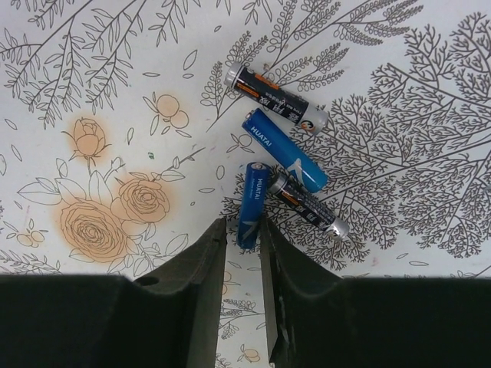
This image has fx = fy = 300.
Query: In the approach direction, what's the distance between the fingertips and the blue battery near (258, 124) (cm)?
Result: roughly 1.5 cm
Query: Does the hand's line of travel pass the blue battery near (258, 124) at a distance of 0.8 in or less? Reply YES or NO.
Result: NO
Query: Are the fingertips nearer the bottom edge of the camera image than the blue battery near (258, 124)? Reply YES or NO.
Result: YES
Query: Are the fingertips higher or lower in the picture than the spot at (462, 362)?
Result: higher
